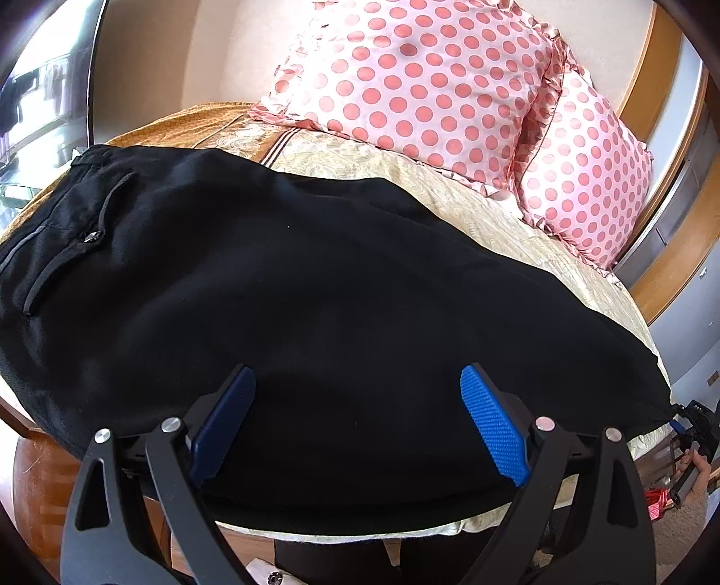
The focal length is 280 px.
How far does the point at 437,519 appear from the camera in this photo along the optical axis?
9.1 cm

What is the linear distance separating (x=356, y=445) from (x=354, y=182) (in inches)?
8.45

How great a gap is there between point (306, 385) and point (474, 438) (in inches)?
3.63

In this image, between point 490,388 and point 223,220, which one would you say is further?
point 223,220

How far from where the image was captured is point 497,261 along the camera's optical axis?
22.7 cm

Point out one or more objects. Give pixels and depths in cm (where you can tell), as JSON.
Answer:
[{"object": "small button", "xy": [92, 237]}, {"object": "black pants", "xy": [315, 279], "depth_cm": 16.2}]

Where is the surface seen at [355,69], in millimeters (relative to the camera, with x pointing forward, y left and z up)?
(328, 6, 351)

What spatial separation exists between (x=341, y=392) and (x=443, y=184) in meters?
0.37

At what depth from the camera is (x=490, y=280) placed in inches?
8.06

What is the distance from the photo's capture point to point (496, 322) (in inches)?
7.32

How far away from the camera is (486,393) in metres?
0.09

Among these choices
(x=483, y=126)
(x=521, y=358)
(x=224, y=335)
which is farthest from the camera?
(x=483, y=126)

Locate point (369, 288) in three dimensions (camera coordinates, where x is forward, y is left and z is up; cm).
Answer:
(17.4, -0.6, 0.3)

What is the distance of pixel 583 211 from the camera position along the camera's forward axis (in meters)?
0.42

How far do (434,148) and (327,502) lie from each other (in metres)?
0.47

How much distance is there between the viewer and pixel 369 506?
0.294ft

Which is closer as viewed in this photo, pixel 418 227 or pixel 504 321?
pixel 504 321

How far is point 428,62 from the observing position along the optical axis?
1.041ft
